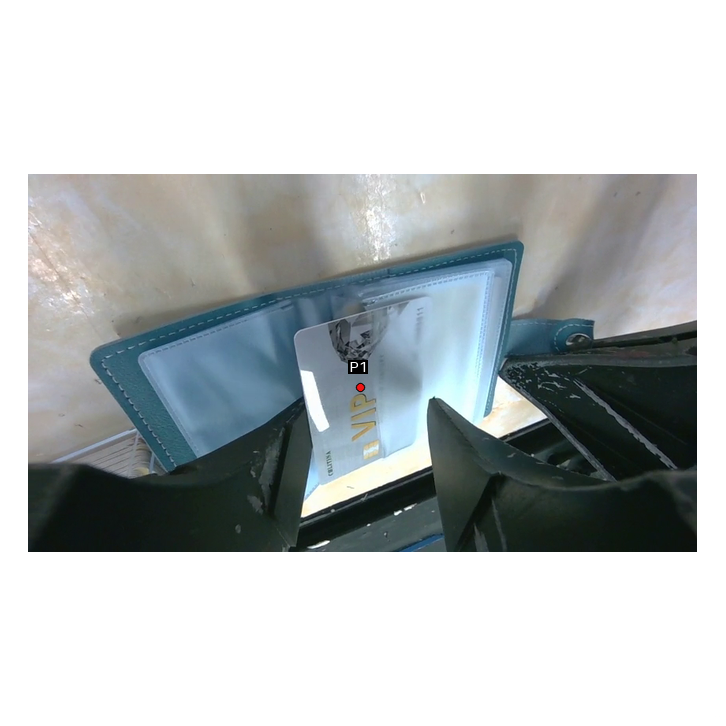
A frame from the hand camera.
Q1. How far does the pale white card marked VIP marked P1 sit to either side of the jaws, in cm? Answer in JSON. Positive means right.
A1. {"right_cm": -0.3}

